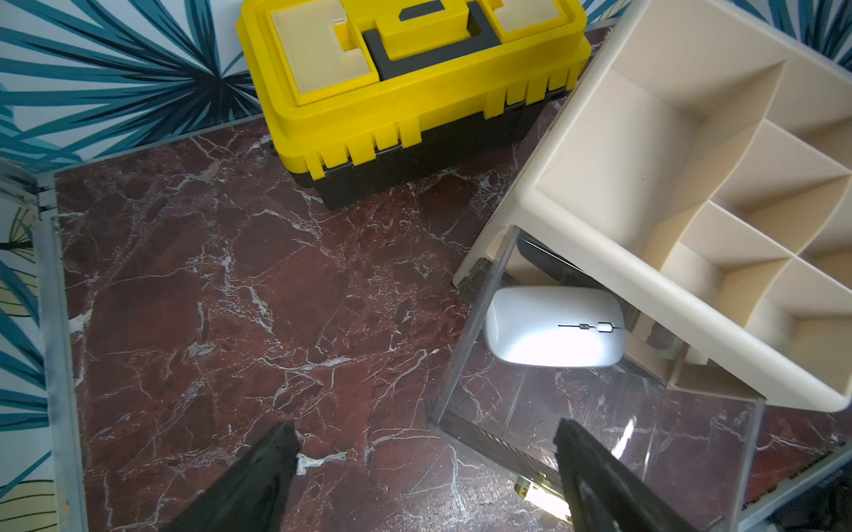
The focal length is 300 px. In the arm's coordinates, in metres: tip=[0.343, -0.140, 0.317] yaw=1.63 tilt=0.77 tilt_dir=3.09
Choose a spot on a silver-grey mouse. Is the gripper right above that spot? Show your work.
Silver-grey mouse: at (548, 326)
Spot straight below the gripper: (400, 379)
Offset right in the picture: about 0.101 m
Offset up in the picture: about 0.043 m
Picture right, in the arm's axes = (cos(yaw), sin(yaw)) = (cos(1.63), sin(1.63)) = (-0.059, 0.998)
Picture up, in the arm's axes = (-sin(yaw), cos(yaw)) = (-0.998, -0.059)
Move = offset right * picture right + offset up * picture up = 0.101 * (-0.059, 0.998) + 0.043 * (-0.998, -0.059) = (-0.049, 0.098) m
Target = tip + move = (0.343, -0.140) + (-0.049, 0.098) = (0.294, -0.042) m
Distance to move = sqrt((-0.049)^2 + 0.098^2) = 0.110 m
Lined up (within 0.02 m)? 0.110 >= 0.02, so no
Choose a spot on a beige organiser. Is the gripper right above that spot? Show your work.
Beige organiser: at (699, 71)
Spot straight below the gripper: (400, 379)
Offset right in the picture: about 0.203 m
Offset up in the picture: about 0.205 m
Picture right, in the arm's axes = (cos(yaw), sin(yaw)) = (cos(1.63), sin(1.63)) = (-0.059, 0.998)
Picture up, in the arm's axes = (-sin(yaw), cos(yaw)) = (-0.998, -0.059)
Move = offset right * picture right + offset up * picture up = 0.203 * (-0.059, 0.998) + 0.205 * (-0.998, -0.059) = (-0.217, 0.190) m
Target = tip + move = (0.343, -0.140) + (-0.217, 0.190) = (0.126, 0.050) m
Distance to move = sqrt((-0.217)^2 + 0.190^2) = 0.288 m
Lined up (within 0.02 m)? 0.288 >= 0.02, so no
